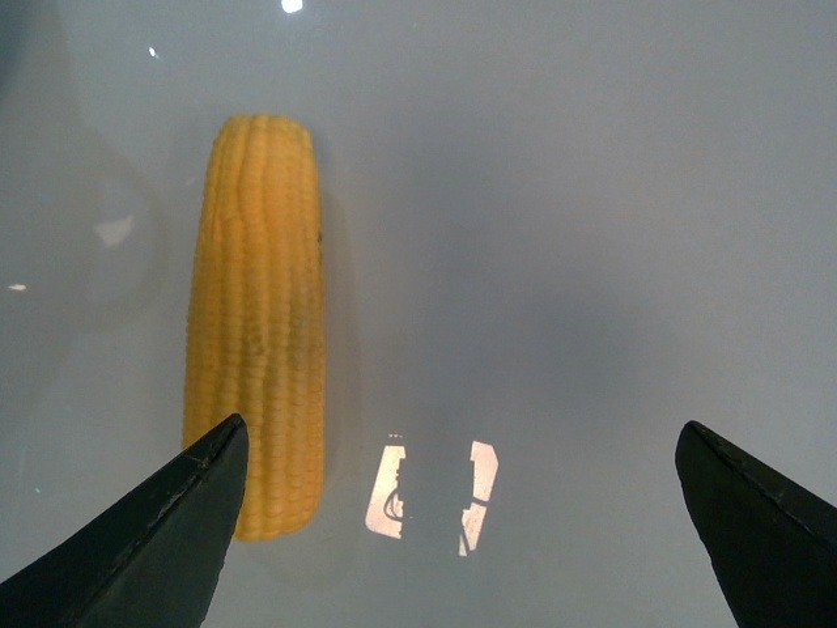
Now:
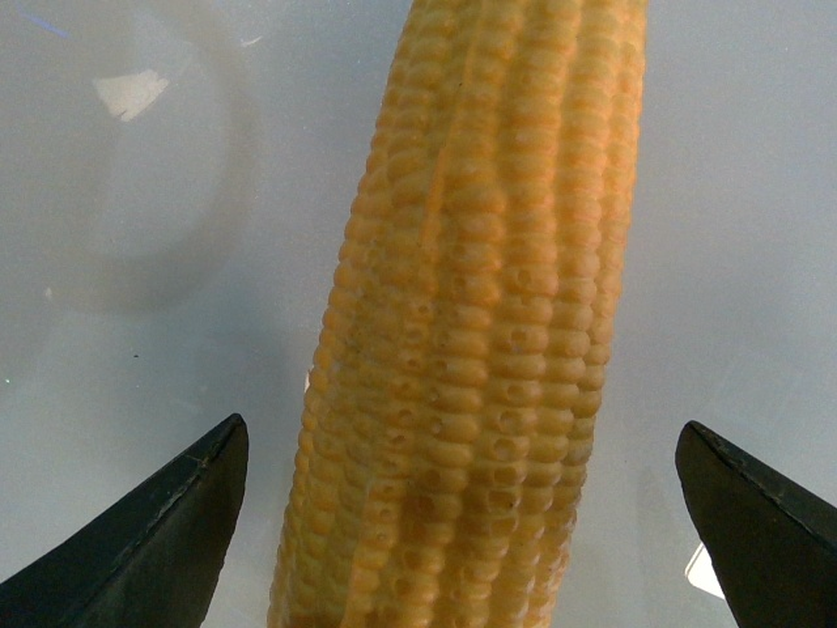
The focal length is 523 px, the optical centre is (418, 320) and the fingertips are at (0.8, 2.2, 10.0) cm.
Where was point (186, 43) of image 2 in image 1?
[139, 198]
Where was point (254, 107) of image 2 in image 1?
[168, 232]
